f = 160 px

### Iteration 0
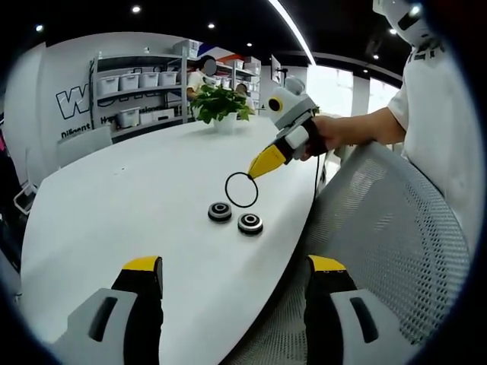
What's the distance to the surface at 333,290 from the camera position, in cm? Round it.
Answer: About 6 centimeters.
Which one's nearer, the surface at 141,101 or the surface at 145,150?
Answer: The surface at 145,150.
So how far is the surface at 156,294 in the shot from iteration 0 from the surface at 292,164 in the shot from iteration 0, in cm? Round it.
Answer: About 53 centimeters.
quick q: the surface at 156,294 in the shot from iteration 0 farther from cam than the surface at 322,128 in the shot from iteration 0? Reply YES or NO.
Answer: NO.

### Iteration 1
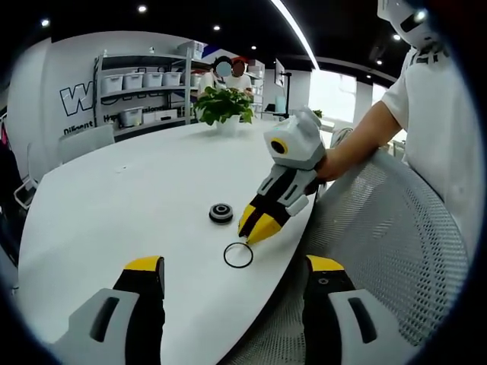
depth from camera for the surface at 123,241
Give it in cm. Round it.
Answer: About 21 centimeters.
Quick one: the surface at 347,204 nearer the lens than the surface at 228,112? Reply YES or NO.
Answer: YES.

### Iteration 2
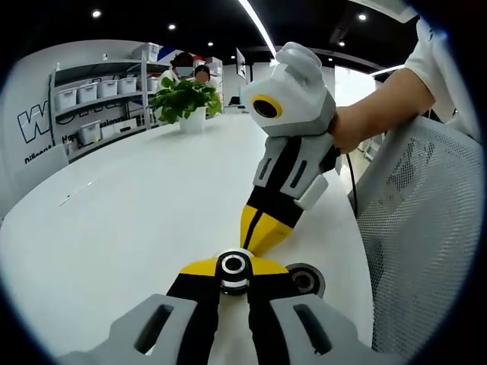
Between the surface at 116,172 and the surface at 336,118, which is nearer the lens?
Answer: The surface at 336,118.

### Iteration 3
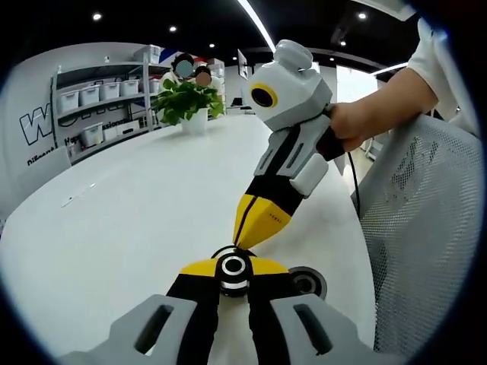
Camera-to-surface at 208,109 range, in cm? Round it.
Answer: About 74 centimeters.
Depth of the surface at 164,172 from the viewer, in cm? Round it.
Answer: About 34 centimeters.
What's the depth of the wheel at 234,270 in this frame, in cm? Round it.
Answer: About 12 centimeters.
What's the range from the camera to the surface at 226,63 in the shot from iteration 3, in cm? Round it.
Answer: About 452 centimeters.
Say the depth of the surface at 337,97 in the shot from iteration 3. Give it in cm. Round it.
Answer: About 412 centimeters.
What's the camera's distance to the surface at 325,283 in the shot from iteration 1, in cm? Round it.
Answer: About 7 centimeters.
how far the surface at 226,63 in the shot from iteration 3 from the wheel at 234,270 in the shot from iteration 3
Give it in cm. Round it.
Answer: About 623 centimeters.
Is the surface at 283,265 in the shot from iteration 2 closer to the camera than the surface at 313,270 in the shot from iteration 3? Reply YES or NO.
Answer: NO.
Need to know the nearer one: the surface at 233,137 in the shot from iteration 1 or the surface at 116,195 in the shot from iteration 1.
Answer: The surface at 116,195 in the shot from iteration 1.
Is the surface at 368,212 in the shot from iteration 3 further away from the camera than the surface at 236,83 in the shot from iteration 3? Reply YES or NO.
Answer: NO.
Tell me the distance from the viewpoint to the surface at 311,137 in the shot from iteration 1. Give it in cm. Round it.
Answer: About 19 centimeters.
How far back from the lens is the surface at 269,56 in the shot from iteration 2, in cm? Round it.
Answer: About 415 centimeters.
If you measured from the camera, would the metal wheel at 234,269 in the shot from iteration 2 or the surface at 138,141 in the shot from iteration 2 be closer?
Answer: The metal wheel at 234,269 in the shot from iteration 2.
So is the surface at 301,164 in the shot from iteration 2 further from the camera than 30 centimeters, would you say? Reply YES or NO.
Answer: NO.
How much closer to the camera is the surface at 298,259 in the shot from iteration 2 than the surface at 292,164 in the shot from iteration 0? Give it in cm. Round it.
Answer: 39 centimeters.
